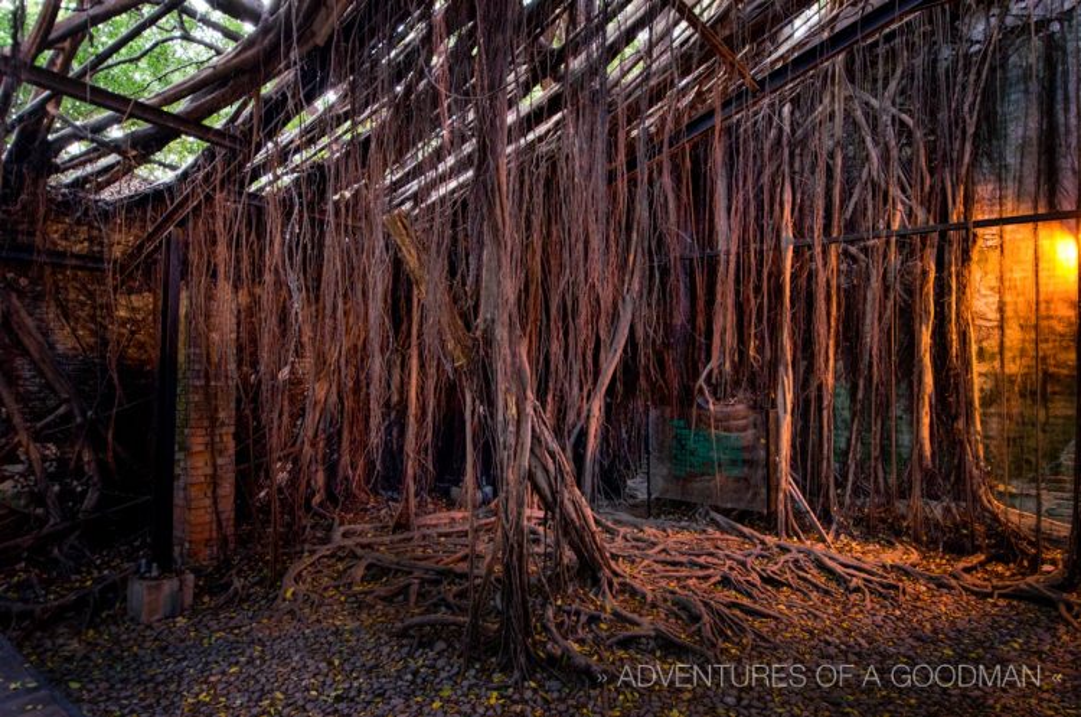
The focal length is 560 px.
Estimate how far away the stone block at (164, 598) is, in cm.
318.8
